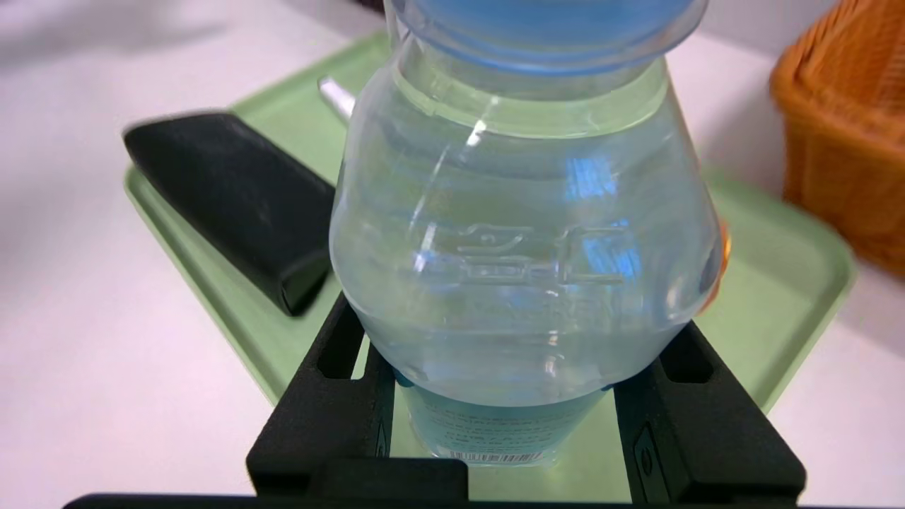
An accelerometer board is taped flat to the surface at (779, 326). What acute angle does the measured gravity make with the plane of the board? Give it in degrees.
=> 90
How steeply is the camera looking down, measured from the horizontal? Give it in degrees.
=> 52
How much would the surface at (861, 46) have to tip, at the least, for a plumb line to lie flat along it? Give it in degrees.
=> 21
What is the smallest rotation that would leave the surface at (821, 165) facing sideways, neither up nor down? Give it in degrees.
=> 29
